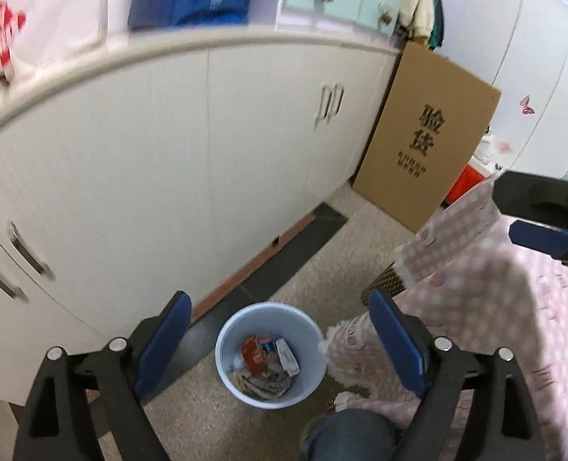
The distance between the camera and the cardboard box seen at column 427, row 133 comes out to 879 mm.
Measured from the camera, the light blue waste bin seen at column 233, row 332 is 561 mm away.
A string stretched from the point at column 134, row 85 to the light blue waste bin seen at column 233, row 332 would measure 544 mm.
